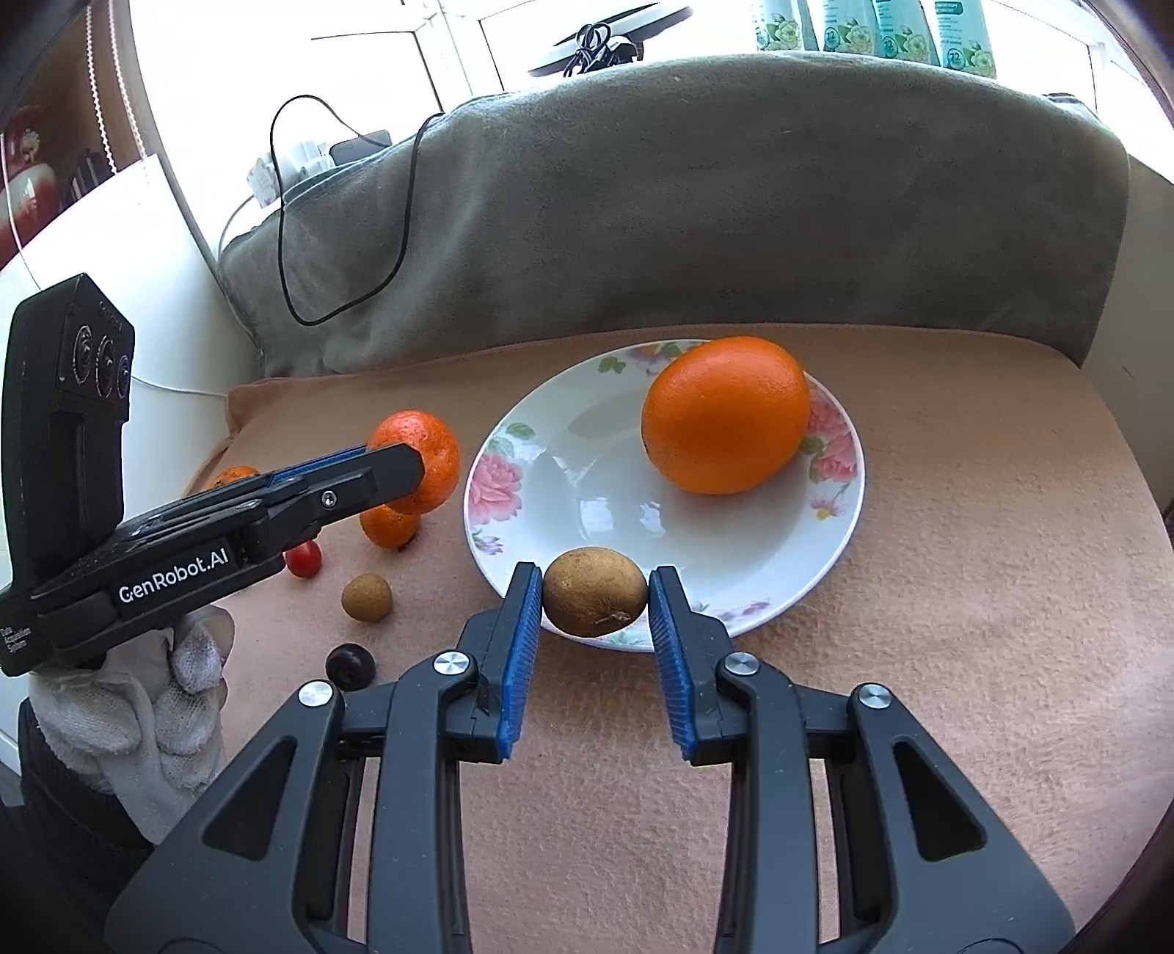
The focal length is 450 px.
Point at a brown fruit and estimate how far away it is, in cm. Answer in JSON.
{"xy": [593, 591], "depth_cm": 11.3}
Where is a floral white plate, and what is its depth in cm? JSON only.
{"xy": [560, 478], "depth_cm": 22.8}
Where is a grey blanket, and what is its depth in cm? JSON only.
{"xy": [768, 187], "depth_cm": 19.9}
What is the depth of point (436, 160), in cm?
23.5
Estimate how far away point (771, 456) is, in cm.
17.2
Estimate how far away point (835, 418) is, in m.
0.180
